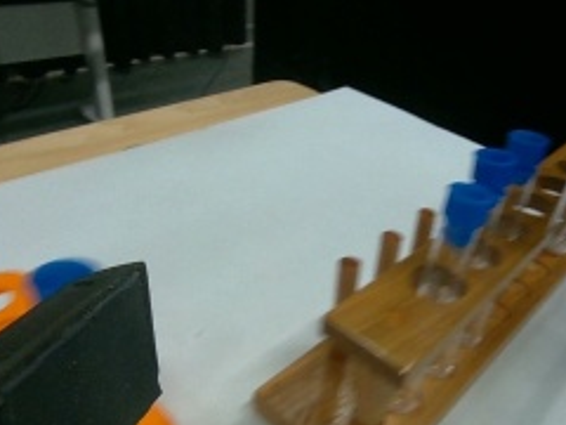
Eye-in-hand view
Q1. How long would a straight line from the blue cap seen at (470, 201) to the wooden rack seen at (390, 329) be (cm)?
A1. 5.1 centimetres

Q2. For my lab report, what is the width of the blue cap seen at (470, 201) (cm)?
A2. 1.5 centimetres

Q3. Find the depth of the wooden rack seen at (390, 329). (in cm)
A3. 17.2 centimetres

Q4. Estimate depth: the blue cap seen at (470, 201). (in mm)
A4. 174 millimetres

